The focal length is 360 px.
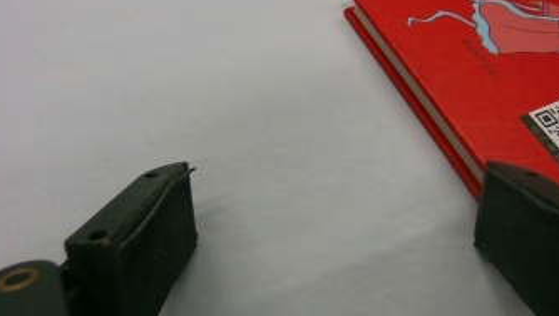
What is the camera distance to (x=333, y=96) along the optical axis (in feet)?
0.407

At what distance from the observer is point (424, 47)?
0.386ft

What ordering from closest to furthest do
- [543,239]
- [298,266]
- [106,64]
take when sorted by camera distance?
1. [543,239]
2. [298,266]
3. [106,64]

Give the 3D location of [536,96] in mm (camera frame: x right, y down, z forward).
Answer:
(79, -19, 105)

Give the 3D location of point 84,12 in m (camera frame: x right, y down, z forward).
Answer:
(-0.077, -0.058, 0.149)

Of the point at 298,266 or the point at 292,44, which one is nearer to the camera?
the point at 298,266

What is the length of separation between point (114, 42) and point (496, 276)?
0.149 m

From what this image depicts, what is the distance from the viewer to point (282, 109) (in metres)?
0.123

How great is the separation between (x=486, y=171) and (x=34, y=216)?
0.121m

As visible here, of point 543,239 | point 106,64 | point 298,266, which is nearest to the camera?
point 543,239

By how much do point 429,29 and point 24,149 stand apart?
138 mm

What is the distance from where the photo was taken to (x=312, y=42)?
136 millimetres

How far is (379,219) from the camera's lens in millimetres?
103

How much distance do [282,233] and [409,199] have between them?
3.9cm

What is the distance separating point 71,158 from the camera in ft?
0.387

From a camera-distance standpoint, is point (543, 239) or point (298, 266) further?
point (298, 266)

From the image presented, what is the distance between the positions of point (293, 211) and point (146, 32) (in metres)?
0.091

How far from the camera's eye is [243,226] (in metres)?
0.105

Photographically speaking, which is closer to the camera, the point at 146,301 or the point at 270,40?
the point at 146,301

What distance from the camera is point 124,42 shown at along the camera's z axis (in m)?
0.140

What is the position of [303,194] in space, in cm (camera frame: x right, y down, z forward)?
(0.7, 1.1, 10.8)

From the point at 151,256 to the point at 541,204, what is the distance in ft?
0.244

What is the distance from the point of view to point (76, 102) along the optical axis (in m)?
0.128
